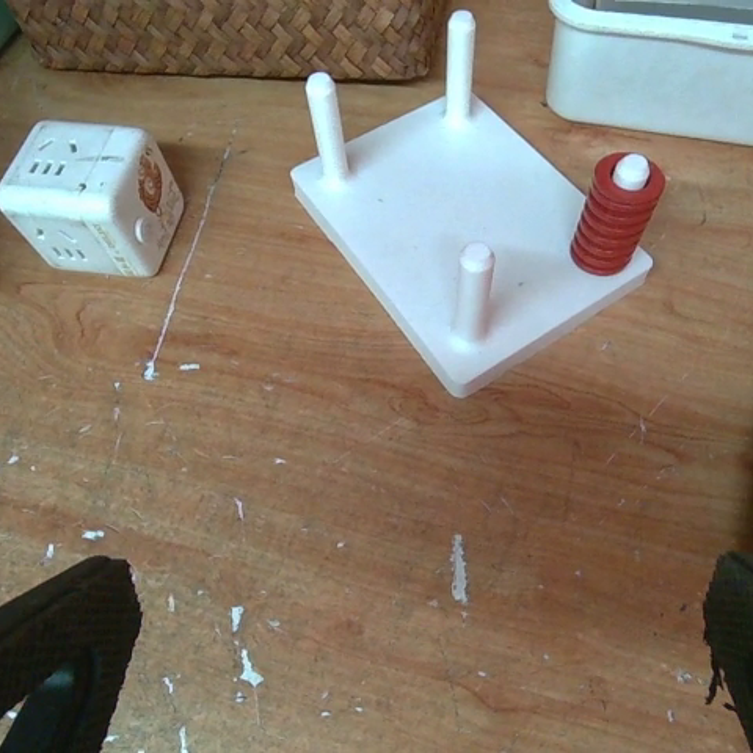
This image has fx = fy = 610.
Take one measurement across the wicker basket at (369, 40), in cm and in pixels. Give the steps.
Physical span ≈ 25.3 cm
Opposite edges: (29, 40), (436, 40)
Span in the image = 436 - 29 = 407 px
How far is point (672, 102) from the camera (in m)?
0.332
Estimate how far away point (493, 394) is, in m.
0.283
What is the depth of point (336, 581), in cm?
24.6
